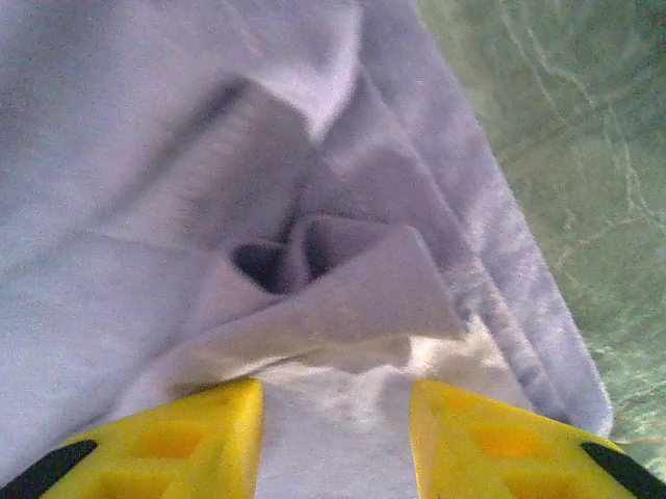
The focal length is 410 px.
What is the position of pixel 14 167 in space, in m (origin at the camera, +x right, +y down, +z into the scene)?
(-0.064, -0.015, 0.080)

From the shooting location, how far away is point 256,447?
3.44 inches

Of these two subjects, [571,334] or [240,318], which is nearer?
[240,318]

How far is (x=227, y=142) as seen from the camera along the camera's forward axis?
0.08 meters

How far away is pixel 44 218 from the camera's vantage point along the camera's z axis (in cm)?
8.5

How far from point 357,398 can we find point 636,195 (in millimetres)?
82

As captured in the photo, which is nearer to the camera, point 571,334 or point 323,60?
point 323,60

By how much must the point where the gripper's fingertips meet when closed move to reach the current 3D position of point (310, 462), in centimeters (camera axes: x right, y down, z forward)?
(-0.8, 2.9, 2.6)

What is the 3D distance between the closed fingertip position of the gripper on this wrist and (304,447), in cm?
3.3

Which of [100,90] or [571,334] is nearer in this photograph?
[100,90]

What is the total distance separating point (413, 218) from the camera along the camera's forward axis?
3.50 inches

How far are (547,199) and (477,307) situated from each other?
0.099 feet

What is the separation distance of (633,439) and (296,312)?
118 mm

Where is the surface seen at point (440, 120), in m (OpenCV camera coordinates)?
(0.020, -0.025, 0.080)

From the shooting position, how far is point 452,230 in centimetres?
9.1

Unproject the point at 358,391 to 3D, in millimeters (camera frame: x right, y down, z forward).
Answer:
(5, 37, 105)

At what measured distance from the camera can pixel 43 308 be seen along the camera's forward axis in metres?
0.09

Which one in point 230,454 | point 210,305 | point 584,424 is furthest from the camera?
point 584,424

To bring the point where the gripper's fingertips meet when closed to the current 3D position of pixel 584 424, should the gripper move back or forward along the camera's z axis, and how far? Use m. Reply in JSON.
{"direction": "forward", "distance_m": 0.028}

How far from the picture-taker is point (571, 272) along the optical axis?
0.320ft

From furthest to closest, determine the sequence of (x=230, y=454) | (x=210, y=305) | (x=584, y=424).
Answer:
1. (x=584, y=424)
2. (x=210, y=305)
3. (x=230, y=454)

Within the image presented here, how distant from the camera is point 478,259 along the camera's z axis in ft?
0.31

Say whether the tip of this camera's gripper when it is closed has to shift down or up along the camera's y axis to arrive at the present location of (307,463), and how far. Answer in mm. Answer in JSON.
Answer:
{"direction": "down", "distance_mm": 29}

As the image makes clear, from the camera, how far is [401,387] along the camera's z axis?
0.10 meters

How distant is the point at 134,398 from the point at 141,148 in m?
0.06

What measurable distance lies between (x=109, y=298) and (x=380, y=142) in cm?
7.1

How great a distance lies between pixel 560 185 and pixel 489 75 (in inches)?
1.16
